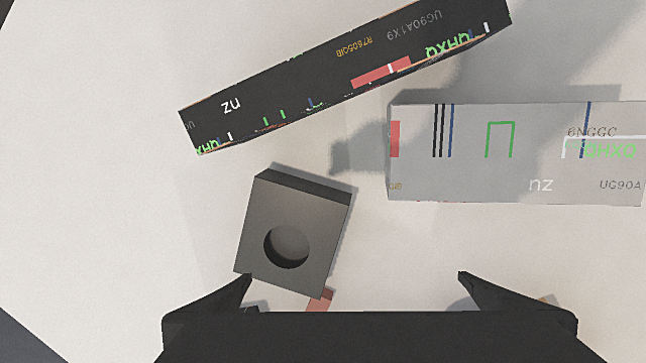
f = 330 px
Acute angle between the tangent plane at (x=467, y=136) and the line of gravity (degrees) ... 90
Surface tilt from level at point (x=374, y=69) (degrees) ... 0
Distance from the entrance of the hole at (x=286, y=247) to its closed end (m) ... 0.013
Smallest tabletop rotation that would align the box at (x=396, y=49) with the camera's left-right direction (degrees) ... 22
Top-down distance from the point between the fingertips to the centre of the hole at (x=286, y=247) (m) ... 0.064
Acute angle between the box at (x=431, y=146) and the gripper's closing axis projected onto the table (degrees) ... 0
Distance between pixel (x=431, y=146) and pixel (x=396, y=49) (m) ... 0.062
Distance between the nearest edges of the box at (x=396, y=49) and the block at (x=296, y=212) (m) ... 0.027
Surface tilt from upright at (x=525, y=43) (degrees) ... 90
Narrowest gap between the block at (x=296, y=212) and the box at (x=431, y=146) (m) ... 0.029
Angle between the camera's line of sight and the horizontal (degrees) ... 75
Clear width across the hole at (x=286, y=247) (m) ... 0.037
